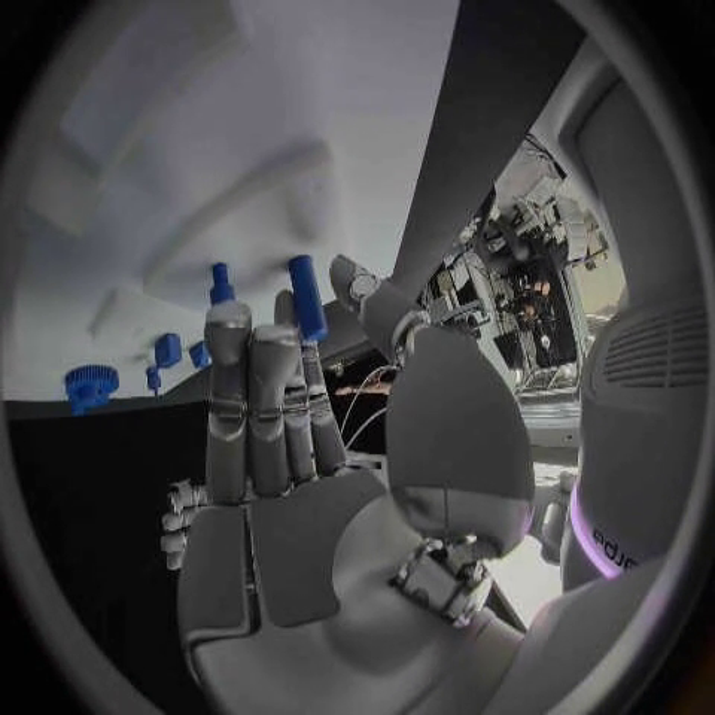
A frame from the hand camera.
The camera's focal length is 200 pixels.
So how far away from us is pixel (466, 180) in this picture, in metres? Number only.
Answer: 0.109
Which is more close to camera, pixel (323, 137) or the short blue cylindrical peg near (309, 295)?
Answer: pixel (323, 137)
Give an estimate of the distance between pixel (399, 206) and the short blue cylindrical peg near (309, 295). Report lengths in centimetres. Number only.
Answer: 7.7
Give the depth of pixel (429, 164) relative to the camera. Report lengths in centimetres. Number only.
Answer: 9.2
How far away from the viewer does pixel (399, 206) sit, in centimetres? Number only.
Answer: 11.7
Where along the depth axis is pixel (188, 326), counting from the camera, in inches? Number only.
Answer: 5.0
